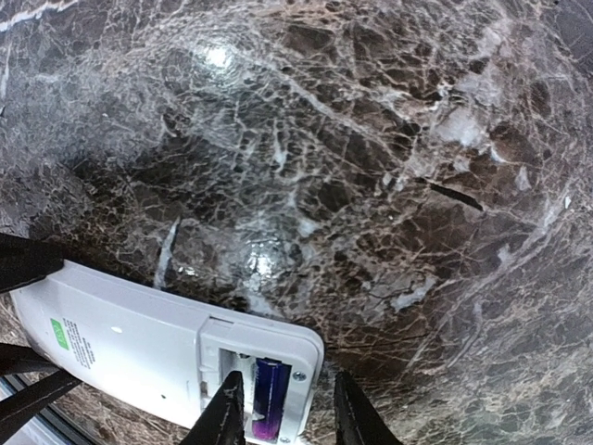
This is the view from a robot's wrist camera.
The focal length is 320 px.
Along the approach direction, how far is the green ECO sticker past the fingertips?

8 millimeters

what in-plane offset gets the end effector aligned with the blue battery in the wrist cam view

5 millimeters left, 10 millimeters up

Work out how far left or right the green ECO sticker is from the claw.

92 millimeters left

